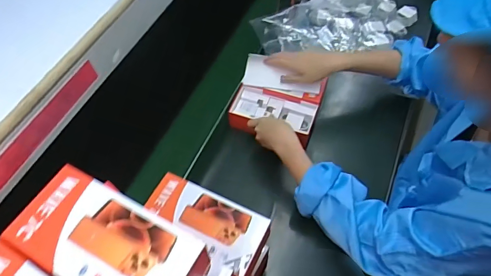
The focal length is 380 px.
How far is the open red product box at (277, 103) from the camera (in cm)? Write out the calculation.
Opposite edges: (237, 90), (315, 117)
Real size ~ 18.4 cm
Size in pixels = sqrt((315 - 237)**2 + (117 - 90)**2) = 83 px
Depth = focal length * real size / size in pixels = 380 * 18.4 / 83 = 84.2 cm
